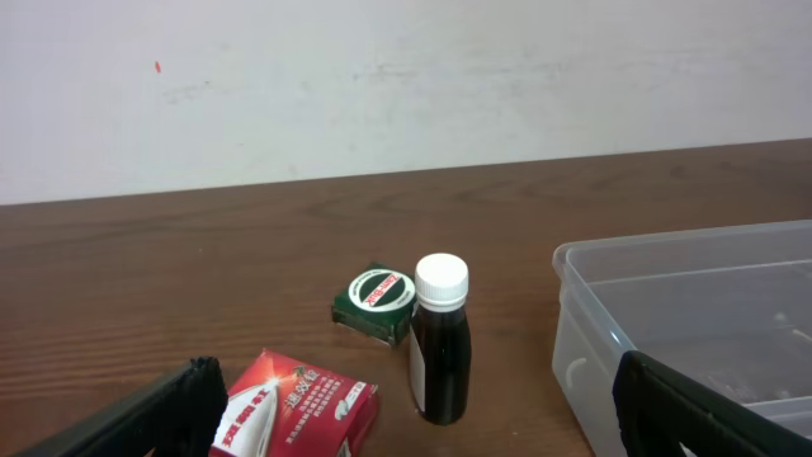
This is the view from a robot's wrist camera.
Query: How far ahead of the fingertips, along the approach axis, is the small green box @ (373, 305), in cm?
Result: 20.3 centimetres
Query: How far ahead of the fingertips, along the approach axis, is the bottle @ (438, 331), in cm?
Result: 11.4 centimetres
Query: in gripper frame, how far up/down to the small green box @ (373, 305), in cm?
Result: down 13.0 centimetres
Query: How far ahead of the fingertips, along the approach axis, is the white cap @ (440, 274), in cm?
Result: 12.1 centimetres
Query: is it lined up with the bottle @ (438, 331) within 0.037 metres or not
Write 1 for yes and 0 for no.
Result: 0
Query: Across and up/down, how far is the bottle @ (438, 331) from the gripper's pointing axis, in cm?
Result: right 1.7 centimetres, down 8.3 centimetres
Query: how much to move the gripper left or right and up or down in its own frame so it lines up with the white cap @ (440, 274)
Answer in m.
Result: right 0.018 metres, down 0.049 metres
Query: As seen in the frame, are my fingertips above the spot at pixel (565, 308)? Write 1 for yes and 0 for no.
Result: 0
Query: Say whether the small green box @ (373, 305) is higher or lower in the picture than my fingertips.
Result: higher
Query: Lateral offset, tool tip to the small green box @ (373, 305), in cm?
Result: left 2.9 centimetres
